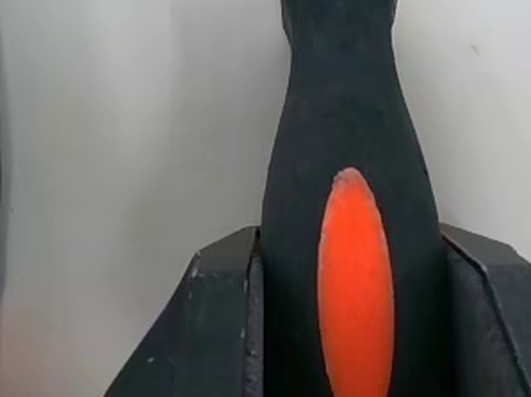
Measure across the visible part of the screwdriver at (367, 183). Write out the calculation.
Real size ~ 1.9 cm
Edge pixels: (268, 185), (428, 182)
Size in pixels = sqrt((428 - 268)**2 + (185 - 182)**2) = 160 px
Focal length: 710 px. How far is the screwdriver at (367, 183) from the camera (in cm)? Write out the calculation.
Depth = focal length * real size / size in pixels = 710 * 1.9 / 160 = 8.4 cm
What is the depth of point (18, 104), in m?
0.111
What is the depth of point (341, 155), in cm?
8.5
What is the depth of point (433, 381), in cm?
7.8
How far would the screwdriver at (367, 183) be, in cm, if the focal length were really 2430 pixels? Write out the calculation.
Depth = focal length * real size / size in pixels = 2430 * 1.9 / 160 = 28.9 cm
